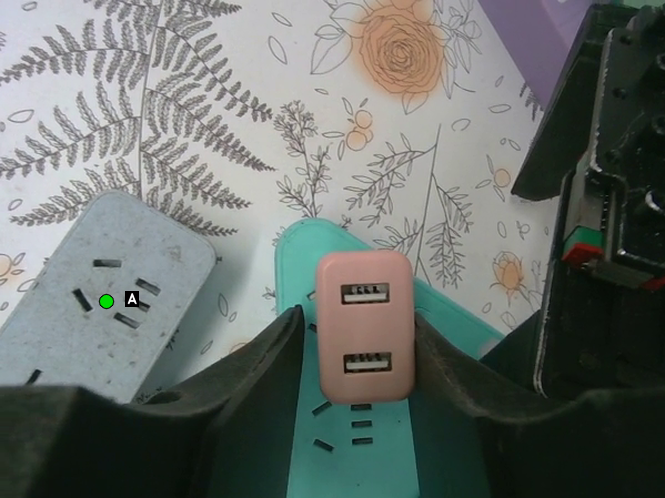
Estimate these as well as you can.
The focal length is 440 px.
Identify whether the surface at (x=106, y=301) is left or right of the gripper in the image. left
